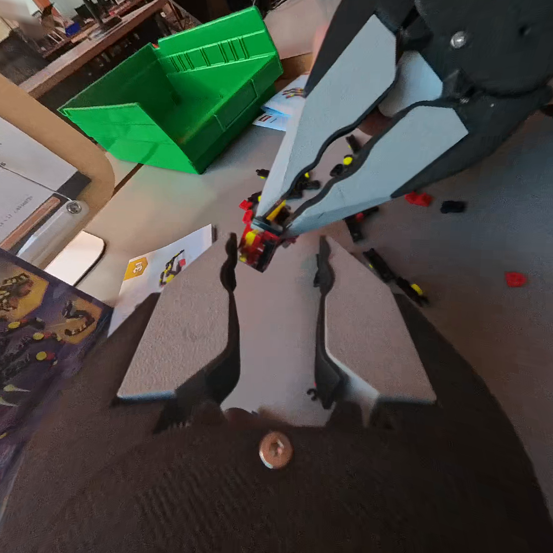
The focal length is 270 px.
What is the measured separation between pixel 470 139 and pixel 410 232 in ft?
0.273

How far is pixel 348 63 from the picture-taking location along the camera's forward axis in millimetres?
110

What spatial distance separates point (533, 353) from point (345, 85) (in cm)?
15.6

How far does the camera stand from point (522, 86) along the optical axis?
0.103m

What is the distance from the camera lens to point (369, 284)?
0.315ft

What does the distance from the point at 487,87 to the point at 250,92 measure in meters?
0.313

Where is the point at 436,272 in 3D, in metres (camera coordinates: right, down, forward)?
(0.102, -0.003, 0.171)

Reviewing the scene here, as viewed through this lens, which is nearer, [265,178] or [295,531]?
[295,531]

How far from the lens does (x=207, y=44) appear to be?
0.402 meters

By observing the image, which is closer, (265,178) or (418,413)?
(418,413)

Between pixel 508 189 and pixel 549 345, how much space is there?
0.109 meters

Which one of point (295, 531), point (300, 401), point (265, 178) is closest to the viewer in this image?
point (295, 531)

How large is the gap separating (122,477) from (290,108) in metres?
0.399

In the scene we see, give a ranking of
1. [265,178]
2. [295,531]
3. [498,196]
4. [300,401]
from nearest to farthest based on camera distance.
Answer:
[295,531]
[300,401]
[498,196]
[265,178]

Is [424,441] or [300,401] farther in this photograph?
[300,401]

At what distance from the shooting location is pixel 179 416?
6.7 centimetres

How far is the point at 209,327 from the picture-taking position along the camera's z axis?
0.265 ft

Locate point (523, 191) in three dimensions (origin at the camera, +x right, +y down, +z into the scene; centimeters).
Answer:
(16.6, -5.8, 17.7)

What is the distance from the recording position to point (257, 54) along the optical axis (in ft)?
1.199

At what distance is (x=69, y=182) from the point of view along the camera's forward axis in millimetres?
266

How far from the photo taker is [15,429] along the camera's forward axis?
20.7cm

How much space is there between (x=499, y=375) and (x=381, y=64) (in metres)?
0.154

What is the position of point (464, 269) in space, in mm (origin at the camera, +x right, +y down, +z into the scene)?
(116, -5, 165)
